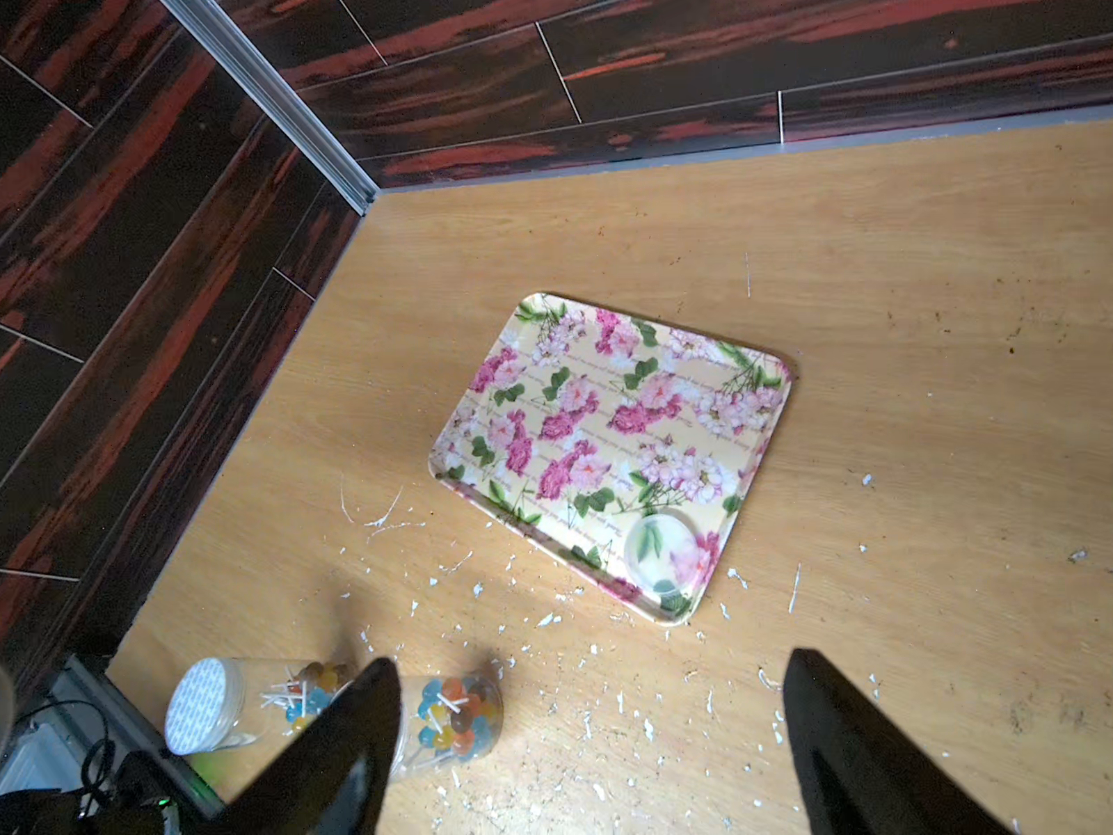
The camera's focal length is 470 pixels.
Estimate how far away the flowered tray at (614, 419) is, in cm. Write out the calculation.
Actual size ≈ 21.6 cm
Edge pixels: (552, 555), (655, 323)
Apparent size = √((655 - 552)² + (555 - 323)²) = 254 px
Depth = focal length · actual size / apparent size = 470 · 21.6 / 254 = 40.0 cm
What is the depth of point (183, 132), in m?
0.607
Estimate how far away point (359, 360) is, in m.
0.610
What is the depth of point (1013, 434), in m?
0.304
